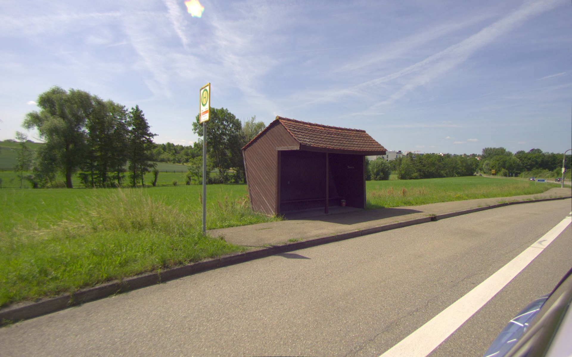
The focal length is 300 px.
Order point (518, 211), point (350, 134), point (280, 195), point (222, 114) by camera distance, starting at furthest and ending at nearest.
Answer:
point (222, 114)
point (518, 211)
point (350, 134)
point (280, 195)

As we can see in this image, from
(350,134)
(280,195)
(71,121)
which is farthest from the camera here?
(71,121)

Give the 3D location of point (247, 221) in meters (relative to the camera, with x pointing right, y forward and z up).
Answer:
(-0.99, 8.36, -1.27)

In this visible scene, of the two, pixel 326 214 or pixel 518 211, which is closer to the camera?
pixel 326 214

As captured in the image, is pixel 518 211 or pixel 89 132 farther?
pixel 89 132

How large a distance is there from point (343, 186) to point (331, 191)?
582 millimetres

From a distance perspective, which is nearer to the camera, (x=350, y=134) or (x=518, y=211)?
(x=350, y=134)

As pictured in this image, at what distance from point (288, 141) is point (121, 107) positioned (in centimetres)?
6889

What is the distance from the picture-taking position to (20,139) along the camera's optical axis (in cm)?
5705

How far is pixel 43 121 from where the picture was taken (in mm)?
53041

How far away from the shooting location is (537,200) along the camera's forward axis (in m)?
18.5

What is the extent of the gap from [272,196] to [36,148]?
6384 centimetres

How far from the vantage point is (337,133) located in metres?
10.5

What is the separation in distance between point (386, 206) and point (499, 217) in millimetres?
3960

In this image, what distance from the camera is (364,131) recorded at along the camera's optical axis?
39.6 ft

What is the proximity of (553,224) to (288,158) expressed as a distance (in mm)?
9018

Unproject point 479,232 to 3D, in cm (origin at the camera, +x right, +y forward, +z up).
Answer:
(537, 804, -149)

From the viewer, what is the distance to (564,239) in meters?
7.14

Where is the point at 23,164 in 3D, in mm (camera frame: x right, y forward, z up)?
(-49777, 56831, 2047)

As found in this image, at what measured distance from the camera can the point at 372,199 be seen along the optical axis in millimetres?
15786

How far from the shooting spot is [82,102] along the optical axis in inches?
2208

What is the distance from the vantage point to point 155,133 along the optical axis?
2647 inches

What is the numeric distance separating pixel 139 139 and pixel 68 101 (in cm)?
1541
